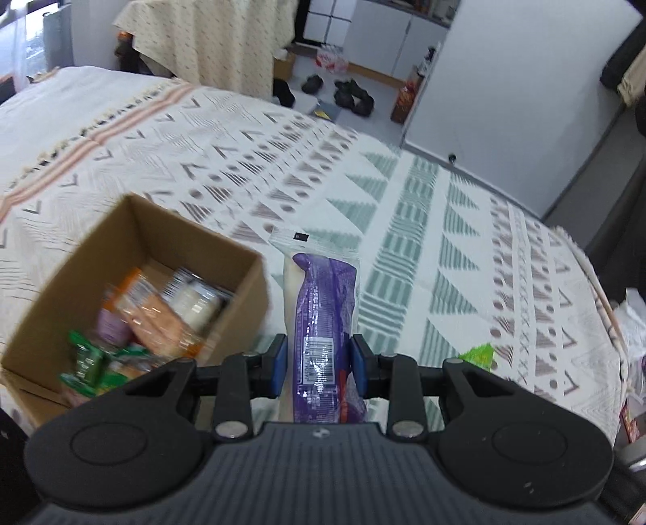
What's farther from the viewpoint: the spot at (276, 302) or the spot at (389, 48)?
The spot at (389, 48)
Is the spot at (400, 75) nearer than 400 centimetres to the camera or not?
Yes
Could you estimate how far the spot at (437, 87) is from the camera? Round it. Write numbers in words.
One hundred seventeen centimetres
